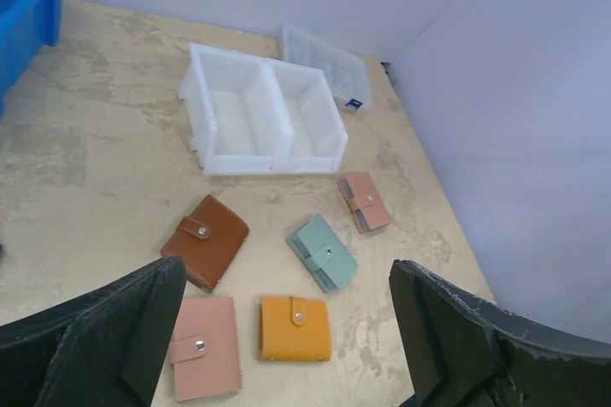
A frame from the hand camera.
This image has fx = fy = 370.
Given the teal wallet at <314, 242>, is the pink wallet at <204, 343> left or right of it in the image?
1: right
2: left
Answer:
2
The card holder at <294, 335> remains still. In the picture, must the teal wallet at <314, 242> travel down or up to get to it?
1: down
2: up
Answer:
1
